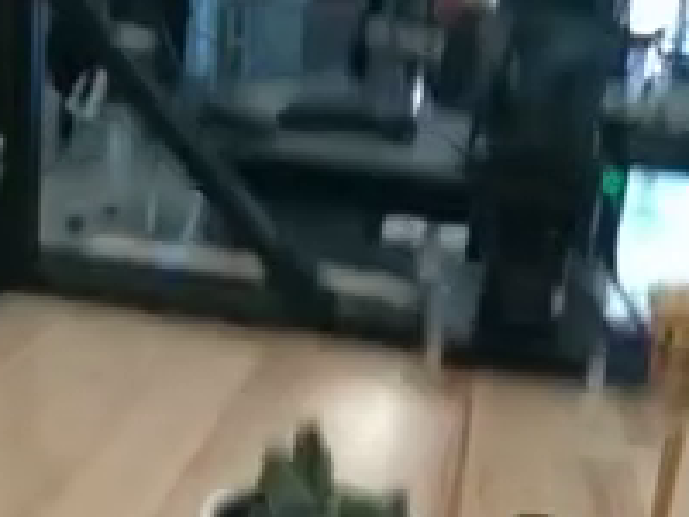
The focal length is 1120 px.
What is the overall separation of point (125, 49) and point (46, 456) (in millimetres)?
320

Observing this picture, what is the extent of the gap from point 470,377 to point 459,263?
0.527 feet

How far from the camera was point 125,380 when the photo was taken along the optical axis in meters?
0.65

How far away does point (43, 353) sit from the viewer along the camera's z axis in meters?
0.68

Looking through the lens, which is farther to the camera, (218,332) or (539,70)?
(218,332)

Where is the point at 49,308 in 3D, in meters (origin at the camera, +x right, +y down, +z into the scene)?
(-0.202, 0.035, 0.760)

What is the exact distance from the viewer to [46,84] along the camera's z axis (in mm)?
767

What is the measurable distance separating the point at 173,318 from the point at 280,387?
134 mm

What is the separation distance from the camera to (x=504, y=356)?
29.39 inches

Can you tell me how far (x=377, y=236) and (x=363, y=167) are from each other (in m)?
0.07

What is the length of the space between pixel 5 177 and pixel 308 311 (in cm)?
22.7

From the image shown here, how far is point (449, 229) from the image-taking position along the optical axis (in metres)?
0.98

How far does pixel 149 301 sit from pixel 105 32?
0.18m

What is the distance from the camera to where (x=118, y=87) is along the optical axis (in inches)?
30.06

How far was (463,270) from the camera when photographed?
2.783 ft

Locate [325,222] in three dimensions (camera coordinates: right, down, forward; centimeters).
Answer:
(-2.0, -3.4, 113.4)

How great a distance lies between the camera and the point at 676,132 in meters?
0.61

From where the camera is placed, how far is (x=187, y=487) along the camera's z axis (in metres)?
0.53

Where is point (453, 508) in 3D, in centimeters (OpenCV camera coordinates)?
(5.3, 12.3, 54.0)
